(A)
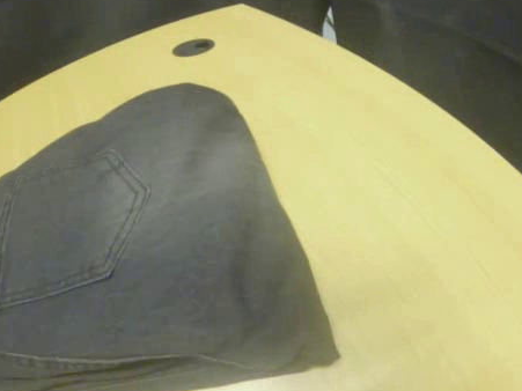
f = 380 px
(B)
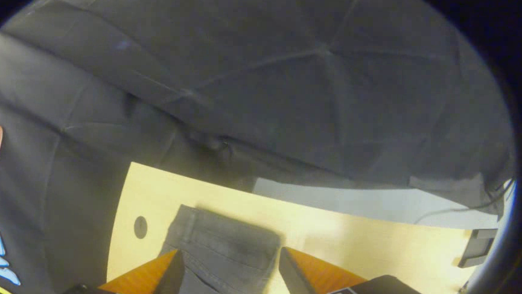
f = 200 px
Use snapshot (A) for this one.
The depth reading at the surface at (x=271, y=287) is 7 inches.
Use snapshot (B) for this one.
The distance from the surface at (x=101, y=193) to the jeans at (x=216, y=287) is 19 inches.
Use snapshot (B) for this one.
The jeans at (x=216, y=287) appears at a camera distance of 7 inches.
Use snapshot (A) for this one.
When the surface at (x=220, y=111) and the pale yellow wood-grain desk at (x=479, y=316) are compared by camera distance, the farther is the surface at (x=220, y=111).
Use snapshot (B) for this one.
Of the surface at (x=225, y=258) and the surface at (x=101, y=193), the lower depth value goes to the surface at (x=225, y=258).
